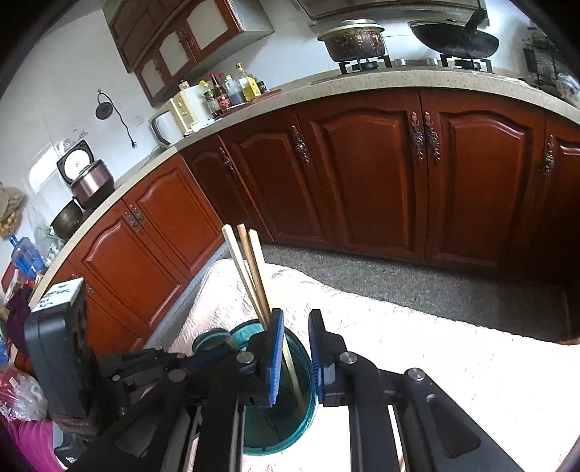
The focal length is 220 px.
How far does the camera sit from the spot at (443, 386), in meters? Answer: 0.176m.
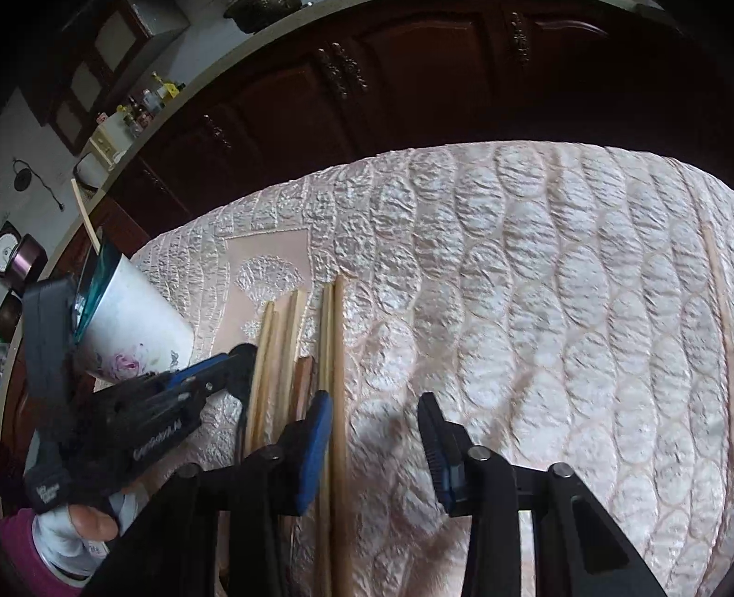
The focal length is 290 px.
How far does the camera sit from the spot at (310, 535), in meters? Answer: 0.111m.
